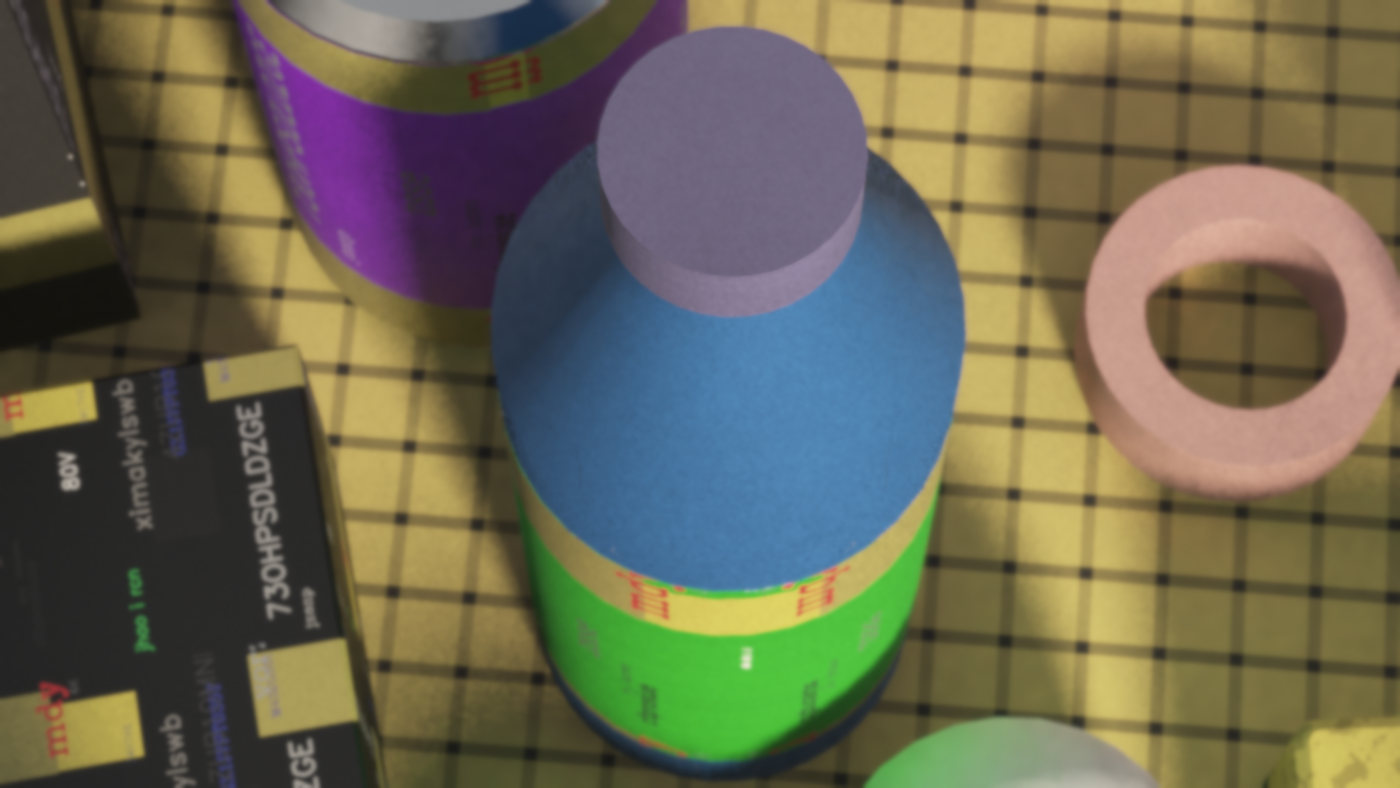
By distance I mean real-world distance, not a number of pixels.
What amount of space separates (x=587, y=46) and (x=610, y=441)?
74 millimetres

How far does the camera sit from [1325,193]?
1.908 ft

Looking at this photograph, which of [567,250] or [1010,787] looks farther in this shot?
[1010,787]

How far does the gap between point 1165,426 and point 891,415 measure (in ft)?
0.45

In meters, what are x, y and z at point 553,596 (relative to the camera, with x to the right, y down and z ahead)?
(-0.021, 0.028, 0.513)

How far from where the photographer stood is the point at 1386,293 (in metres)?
0.58

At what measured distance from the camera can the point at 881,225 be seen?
1.425ft

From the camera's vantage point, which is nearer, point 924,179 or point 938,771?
point 938,771

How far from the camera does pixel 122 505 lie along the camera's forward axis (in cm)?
52.0

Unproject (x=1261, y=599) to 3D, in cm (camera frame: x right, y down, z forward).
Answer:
(8.9, 3.3, 58.0)

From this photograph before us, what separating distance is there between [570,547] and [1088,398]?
13.9cm

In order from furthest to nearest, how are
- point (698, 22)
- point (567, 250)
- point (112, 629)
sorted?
point (698, 22)
point (112, 629)
point (567, 250)

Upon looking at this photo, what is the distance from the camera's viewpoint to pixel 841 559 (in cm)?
46.5

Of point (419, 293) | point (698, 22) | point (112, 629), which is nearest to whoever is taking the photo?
point (112, 629)

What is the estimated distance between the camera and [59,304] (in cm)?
57.9

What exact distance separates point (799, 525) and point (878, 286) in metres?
0.03

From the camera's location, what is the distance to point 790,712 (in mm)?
533

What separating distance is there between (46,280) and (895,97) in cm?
14.3

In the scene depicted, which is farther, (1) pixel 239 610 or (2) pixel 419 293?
(2) pixel 419 293

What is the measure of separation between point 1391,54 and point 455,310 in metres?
0.16

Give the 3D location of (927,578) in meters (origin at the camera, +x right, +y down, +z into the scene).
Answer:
(0.036, 0.029, 0.581)

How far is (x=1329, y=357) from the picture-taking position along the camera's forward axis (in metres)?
0.59

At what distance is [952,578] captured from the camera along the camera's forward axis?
0.58 meters
